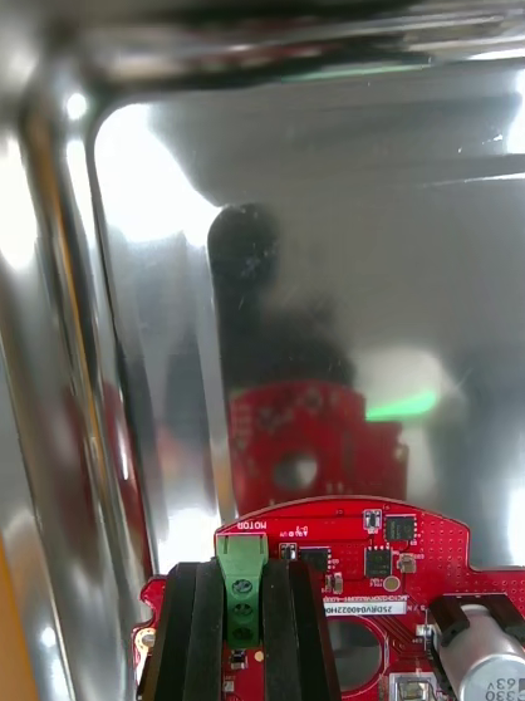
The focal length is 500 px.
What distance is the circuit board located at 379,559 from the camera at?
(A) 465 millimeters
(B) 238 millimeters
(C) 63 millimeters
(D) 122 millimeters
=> D
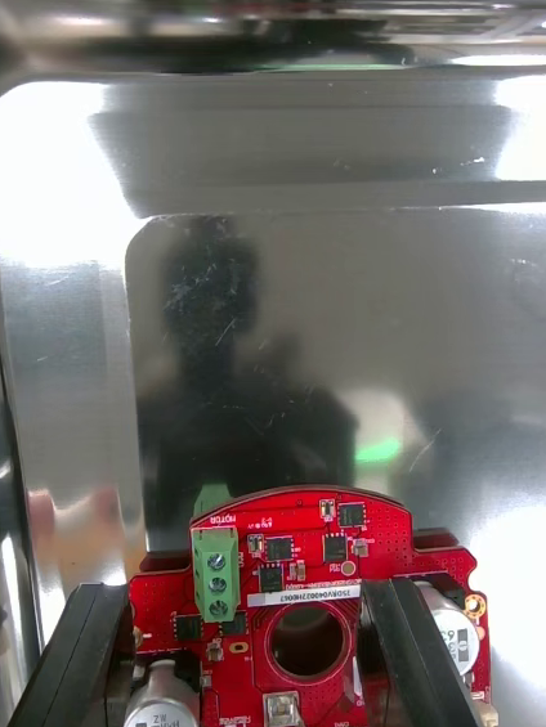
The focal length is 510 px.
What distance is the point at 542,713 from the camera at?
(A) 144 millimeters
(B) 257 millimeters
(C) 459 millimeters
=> A
